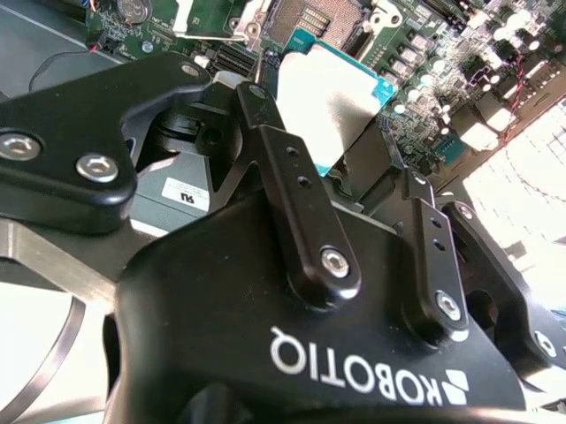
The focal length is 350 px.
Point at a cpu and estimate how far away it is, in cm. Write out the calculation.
Position in the image: (332, 88)
Edges: (280, 66), (360, 133)
Apparent size = sqrt((360 - 280)^2 + (133 - 66)^2) = 104 px
Real size: about 4.0 cm
Depth = focal length * real size / apparent size = 350 * 4.0 / 104 = 13.5 cm
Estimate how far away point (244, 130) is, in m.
0.09
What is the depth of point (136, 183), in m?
0.06
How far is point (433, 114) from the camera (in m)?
0.28
